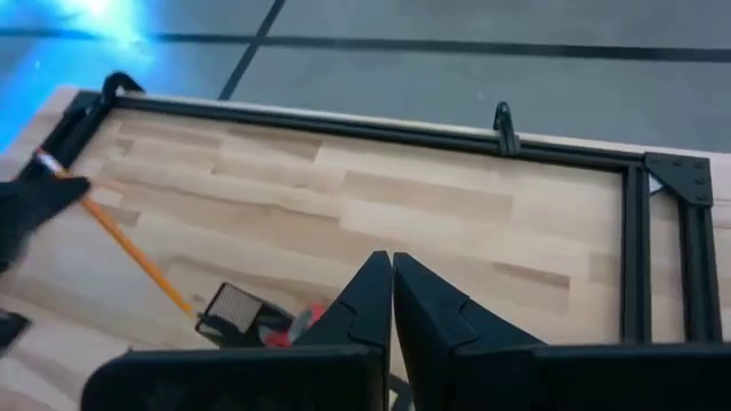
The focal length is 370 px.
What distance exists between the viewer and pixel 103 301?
1.685 feet

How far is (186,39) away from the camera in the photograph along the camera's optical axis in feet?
7.88

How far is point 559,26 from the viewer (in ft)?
6.01

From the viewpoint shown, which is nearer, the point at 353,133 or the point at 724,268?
the point at 724,268

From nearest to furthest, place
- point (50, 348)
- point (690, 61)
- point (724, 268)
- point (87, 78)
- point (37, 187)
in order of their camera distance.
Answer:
point (37, 187) → point (724, 268) → point (50, 348) → point (690, 61) → point (87, 78)

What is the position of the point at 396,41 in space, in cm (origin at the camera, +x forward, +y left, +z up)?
(200.9, -18.4, 88.0)

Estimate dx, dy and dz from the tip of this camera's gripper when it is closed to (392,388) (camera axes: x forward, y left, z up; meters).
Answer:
(0.282, -0.020, -0.176)

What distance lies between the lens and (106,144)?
666mm

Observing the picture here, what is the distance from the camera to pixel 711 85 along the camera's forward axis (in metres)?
1.51

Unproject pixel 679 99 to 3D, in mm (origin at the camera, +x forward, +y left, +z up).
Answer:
(1513, -1299, 429)

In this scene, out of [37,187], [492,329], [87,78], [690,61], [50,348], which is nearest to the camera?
[492,329]

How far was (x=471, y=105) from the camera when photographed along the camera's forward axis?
1.71 m

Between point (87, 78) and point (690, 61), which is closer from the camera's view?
point (690, 61)

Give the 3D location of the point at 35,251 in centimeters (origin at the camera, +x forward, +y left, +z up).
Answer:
(58.1, 51.5, -7.5)

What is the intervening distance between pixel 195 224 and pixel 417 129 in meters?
0.35

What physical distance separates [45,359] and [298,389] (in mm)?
644

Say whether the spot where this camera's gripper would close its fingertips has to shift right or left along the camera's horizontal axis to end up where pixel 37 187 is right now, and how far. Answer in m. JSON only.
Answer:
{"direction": "left", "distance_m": 0.254}

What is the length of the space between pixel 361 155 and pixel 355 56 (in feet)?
5.40

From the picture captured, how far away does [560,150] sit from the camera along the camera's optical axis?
1.516ft

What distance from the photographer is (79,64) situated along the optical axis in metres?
2.52

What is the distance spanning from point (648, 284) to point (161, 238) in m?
0.61

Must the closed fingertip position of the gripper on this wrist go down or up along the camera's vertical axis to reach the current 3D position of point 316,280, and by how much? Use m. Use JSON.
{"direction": "down", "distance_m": 0.076}

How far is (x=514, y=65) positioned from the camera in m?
1.77

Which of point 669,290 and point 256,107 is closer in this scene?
point 669,290

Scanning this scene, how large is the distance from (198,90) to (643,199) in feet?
7.32

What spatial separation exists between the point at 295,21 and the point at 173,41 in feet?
2.78

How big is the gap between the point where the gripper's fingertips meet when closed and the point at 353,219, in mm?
386
